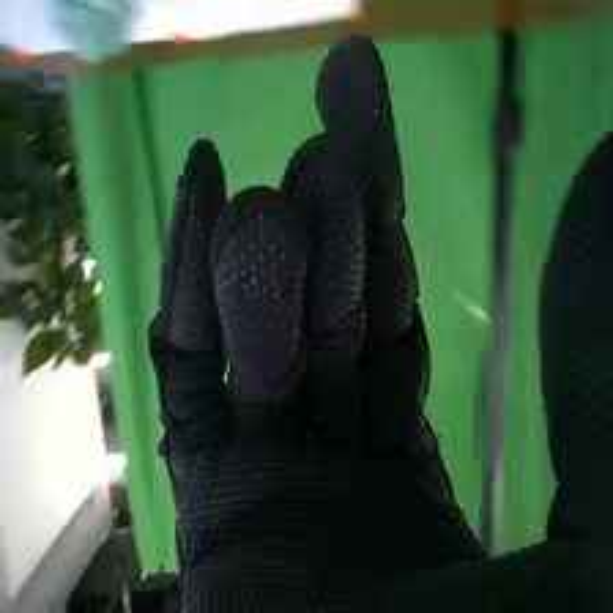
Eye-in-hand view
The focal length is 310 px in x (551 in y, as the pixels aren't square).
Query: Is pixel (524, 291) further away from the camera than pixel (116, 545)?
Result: Nope
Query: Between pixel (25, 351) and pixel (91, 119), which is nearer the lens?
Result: pixel (91, 119)
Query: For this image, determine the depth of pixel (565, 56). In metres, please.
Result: 1.01
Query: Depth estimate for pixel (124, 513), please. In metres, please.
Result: 3.25
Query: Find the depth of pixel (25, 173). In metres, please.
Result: 2.07
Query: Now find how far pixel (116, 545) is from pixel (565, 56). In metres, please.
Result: 3.77
